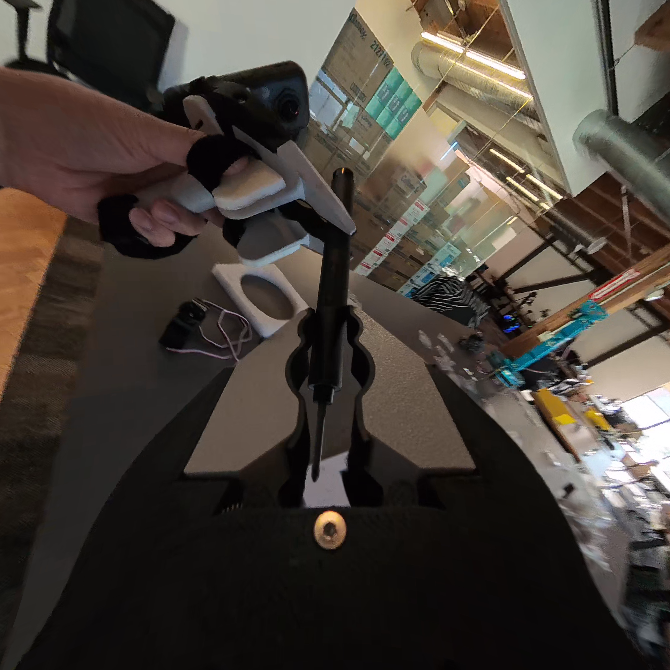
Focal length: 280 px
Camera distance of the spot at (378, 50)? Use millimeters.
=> 2013 mm
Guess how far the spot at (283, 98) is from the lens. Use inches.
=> 8.9 in
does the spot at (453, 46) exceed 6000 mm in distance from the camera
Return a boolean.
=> false
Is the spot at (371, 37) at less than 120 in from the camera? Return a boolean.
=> true
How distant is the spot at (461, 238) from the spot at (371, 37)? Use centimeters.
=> 251.9 cm
